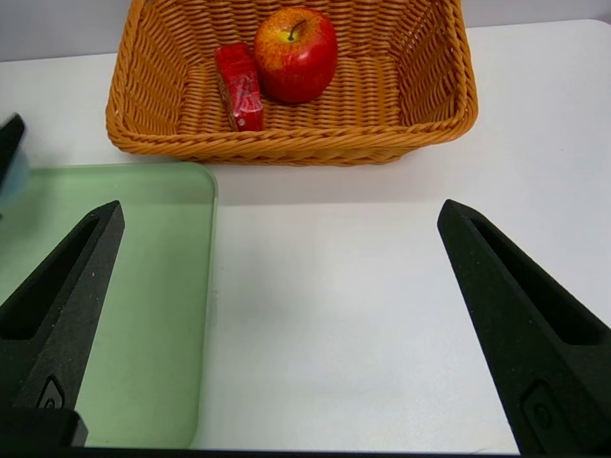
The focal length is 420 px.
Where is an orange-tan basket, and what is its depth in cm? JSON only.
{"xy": [397, 104], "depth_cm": 40.7}
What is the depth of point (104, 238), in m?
0.110
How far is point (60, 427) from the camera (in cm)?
6.1
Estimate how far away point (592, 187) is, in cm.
37.6
